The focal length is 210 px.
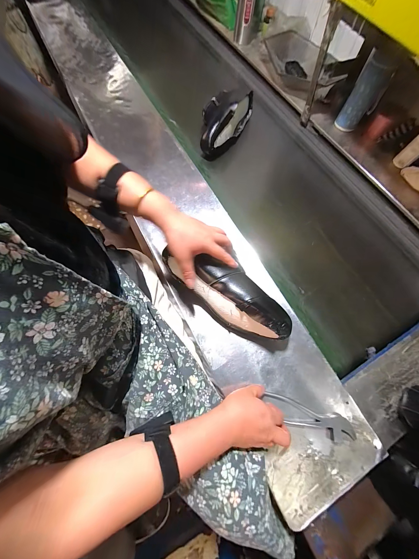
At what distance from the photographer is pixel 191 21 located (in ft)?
3.276

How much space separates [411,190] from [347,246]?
321 mm

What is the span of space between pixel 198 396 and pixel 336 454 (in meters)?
0.280

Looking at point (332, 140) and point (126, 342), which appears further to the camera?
point (332, 140)

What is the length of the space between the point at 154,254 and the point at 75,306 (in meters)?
0.314

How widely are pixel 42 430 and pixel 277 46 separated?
136.6 cm

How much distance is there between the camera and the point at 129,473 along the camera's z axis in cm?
24.1

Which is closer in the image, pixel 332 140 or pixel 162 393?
pixel 162 393

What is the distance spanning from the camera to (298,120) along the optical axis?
0.766 metres

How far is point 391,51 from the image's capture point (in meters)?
0.528

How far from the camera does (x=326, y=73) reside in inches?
25.22

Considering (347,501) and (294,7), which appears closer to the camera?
(347,501)

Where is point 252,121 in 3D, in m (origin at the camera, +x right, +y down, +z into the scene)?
(0.174, -0.639, 0.848)

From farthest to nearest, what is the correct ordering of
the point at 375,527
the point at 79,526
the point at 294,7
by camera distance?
the point at 294,7 → the point at 375,527 → the point at 79,526

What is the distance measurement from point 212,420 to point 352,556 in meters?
0.407

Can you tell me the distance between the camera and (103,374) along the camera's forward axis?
0.316 metres

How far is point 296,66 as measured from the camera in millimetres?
815

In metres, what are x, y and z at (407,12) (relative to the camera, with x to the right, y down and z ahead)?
(0.420, -0.566, 0.444)

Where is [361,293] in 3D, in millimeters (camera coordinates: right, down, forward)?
(381, 36, 523)

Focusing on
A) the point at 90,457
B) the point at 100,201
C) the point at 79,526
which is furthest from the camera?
the point at 100,201

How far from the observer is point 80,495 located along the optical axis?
0.712 ft

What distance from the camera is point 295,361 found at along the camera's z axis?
442 mm

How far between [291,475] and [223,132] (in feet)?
2.796
